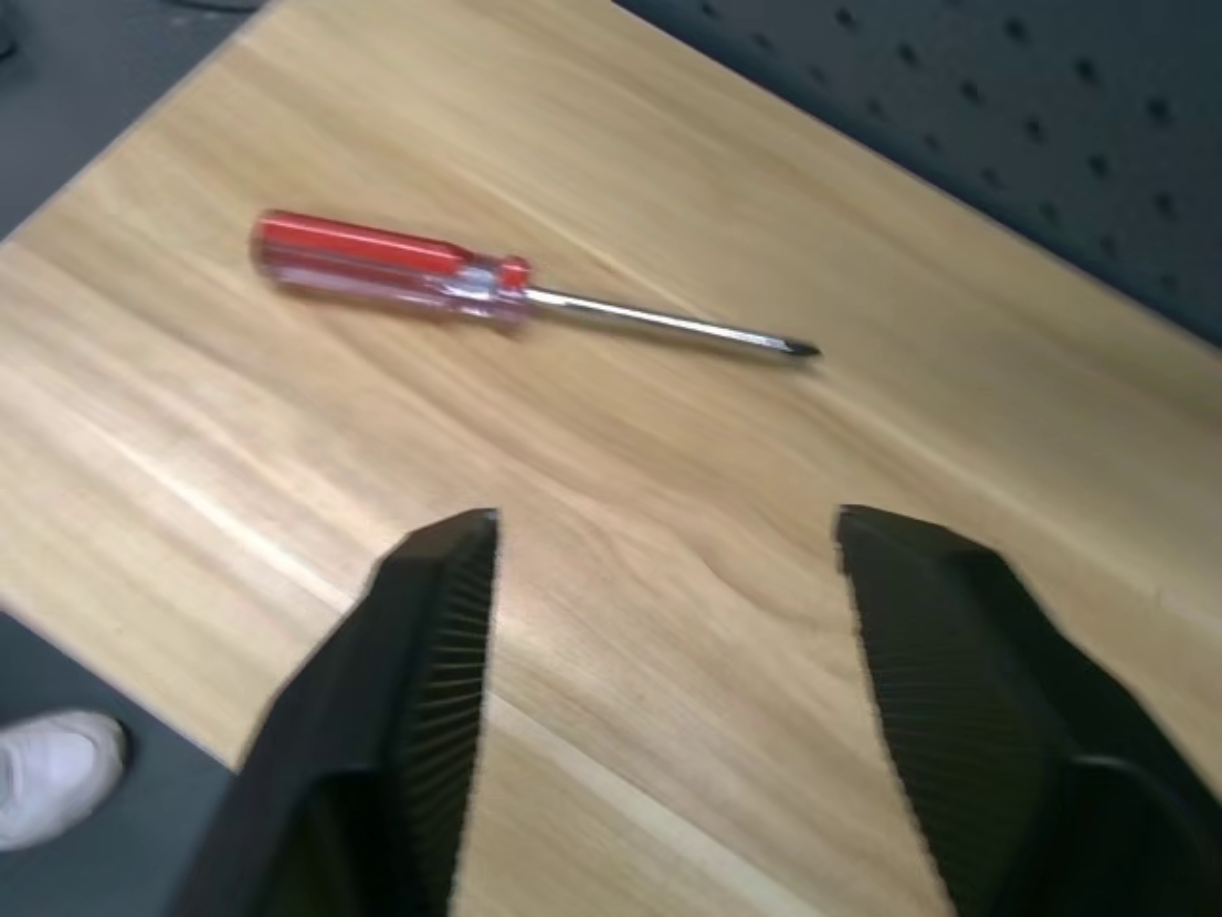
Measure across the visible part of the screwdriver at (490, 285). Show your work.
True span ≈ 17.9 cm
Opposite edges: (252, 243), (807, 342)
Span in pixels = √((807 − 252)² + (342 − 243)²) = 564 px
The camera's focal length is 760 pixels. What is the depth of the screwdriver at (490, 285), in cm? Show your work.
Distance from the camera = focal length × true span ÷ span in pixels = 760 × 17.9 ÷ 564 = 24.1 cm
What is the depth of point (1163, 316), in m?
0.27
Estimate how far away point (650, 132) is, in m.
0.28
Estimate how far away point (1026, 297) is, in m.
0.27
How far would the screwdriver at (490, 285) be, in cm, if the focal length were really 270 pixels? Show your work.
Distance from the camera = focal length × true span ÷ span in pixels = 270 × 17.9 ÷ 564 = 8.6 cm
